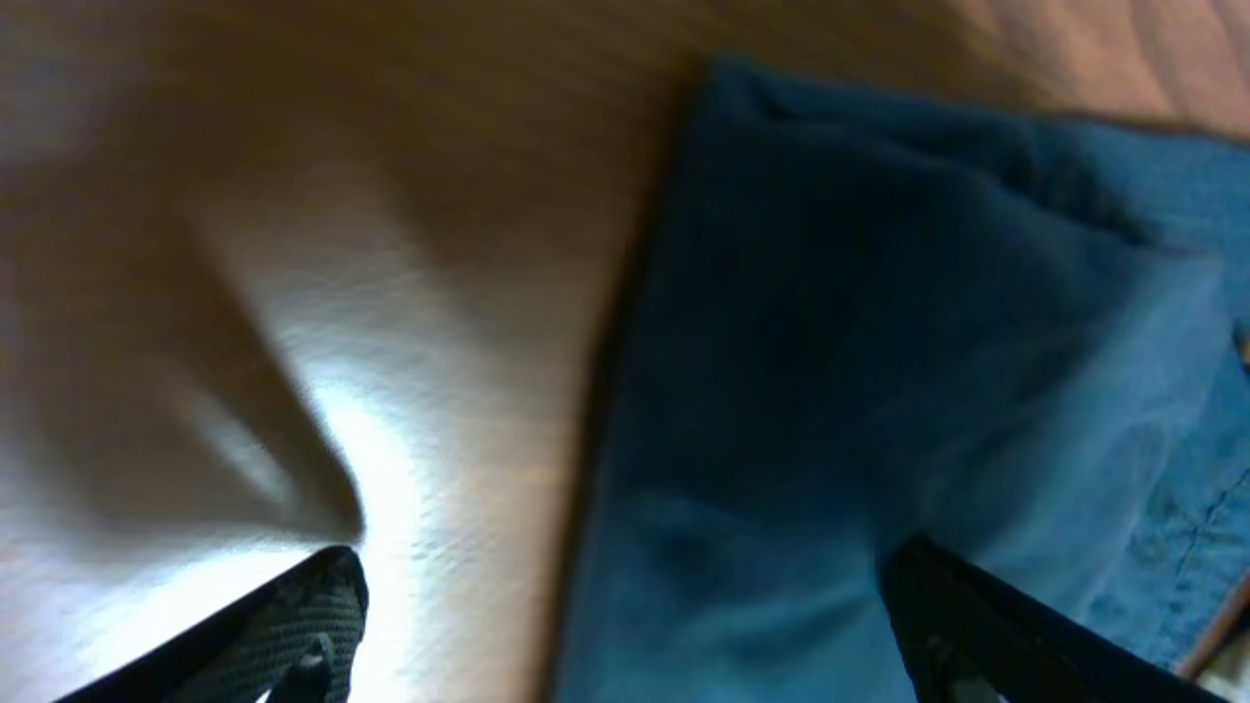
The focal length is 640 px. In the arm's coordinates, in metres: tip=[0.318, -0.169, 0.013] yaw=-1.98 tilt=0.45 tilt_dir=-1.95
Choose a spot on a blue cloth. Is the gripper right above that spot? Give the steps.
Blue cloth: at (940, 315)
Going straight down, the gripper lands at: (566, 485)
Offset right in the picture ≈ 0.078 m
Offset up in the picture ≈ 0.023 m
Picture right, in the arm's axes = (cos(yaw), sin(yaw)) = (cos(-1.98), sin(-1.98)) = (-0.398, -0.917)
Picture up, in the arm's axes = (-sin(yaw), cos(yaw)) = (0.917, -0.398)
Move = offset right · picture right + offset up · picture up = 0.078 · (-0.398, -0.917) + 0.023 · (0.917, -0.398) = (-0.010, -0.081) m
New position = tip + move = (0.318, -0.169) + (-0.010, -0.081) = (0.308, -0.250) m
Length of the move = √((-0.010)² + (-0.081)²) = 0.082 m
Lined up (within 0.02 m)? 0.082 ≥ 0.02, so no
